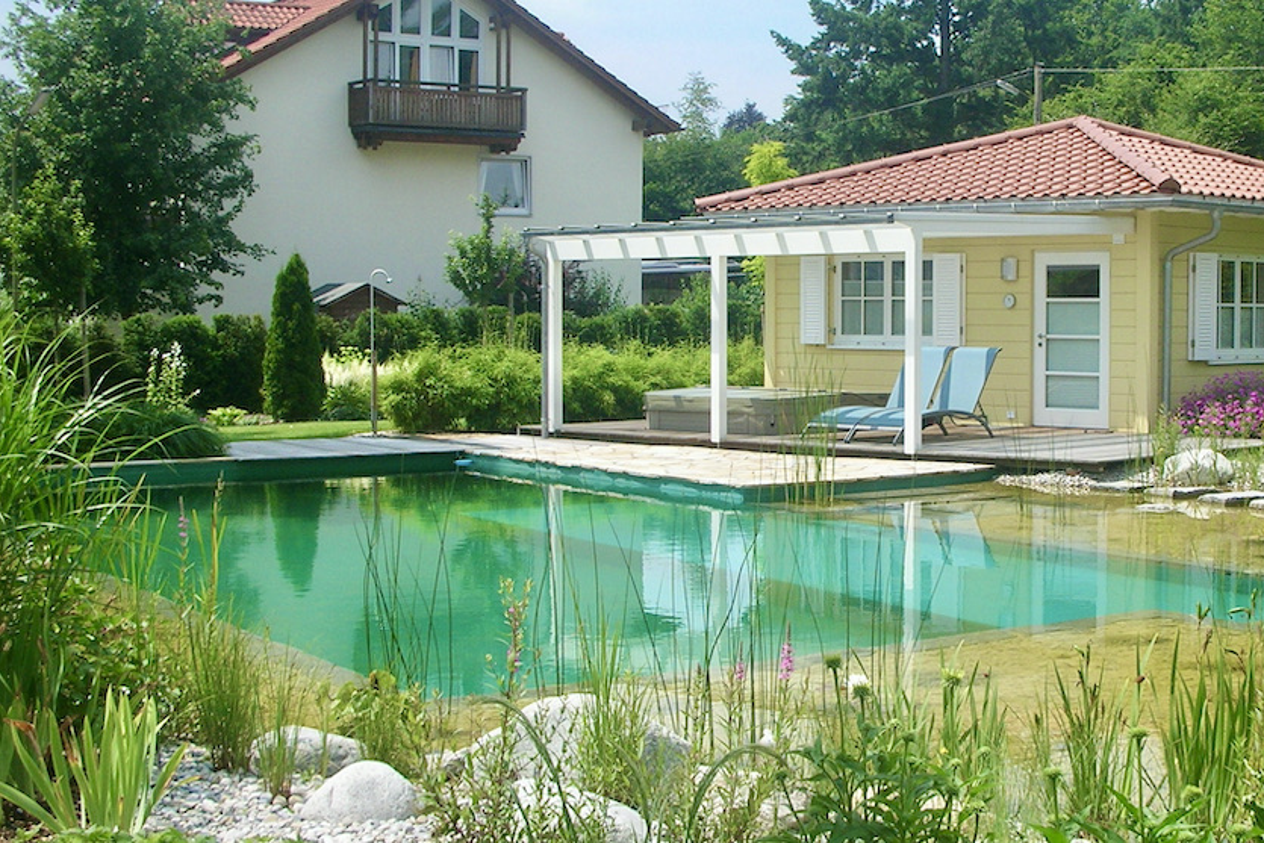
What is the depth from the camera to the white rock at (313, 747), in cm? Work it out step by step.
Opposite edges: (255, 740), (360, 759)
Physical span across the line of sight ≈ 27.8 cm
Span in pixels = √((360 − 255)² + (759 − 740)²) = 107 px
Focal length ≈ 1710 px
Distance from the camera = focal length × physical span / span in pixels = 1710 × 27.8 / 107 = 444.3 cm
